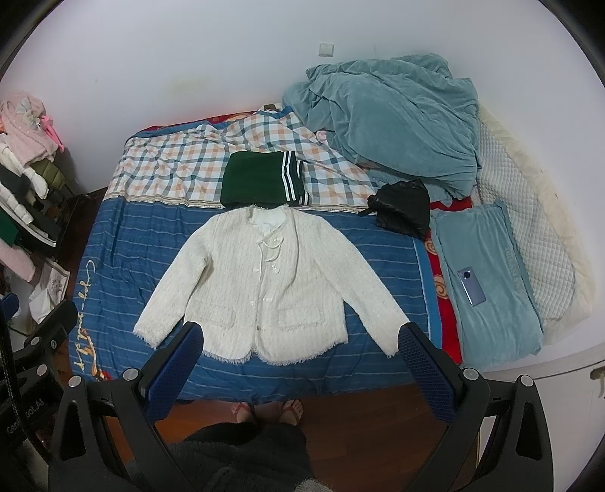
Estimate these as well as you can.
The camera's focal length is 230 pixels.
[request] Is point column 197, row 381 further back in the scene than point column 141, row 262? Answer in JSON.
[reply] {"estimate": false}
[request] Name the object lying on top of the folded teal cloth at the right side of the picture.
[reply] It is a smartphone.
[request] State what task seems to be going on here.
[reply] Folding clothes on a bed.
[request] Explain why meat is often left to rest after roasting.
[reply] Resting helps the meat hold on to its juices so that less runs out when it is carved.
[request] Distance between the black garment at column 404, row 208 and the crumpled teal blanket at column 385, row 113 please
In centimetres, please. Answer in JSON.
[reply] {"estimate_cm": 39.7}
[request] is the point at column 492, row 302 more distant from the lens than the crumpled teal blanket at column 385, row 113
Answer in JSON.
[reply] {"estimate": false}
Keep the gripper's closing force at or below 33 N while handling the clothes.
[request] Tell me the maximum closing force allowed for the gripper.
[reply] 33 N
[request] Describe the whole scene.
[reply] A cream jacket is spread out on a bed with a blue striped cover, with a folded dark green item with white stripes just above it. Teal bedding is heaped near the wall and a phone rests on a teal cloth to the right. Clothes hang at the left, and a person's feet in sandals and two dark gripper jaws show along the bottom.
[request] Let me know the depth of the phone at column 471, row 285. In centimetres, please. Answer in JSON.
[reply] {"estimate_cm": 68.7}
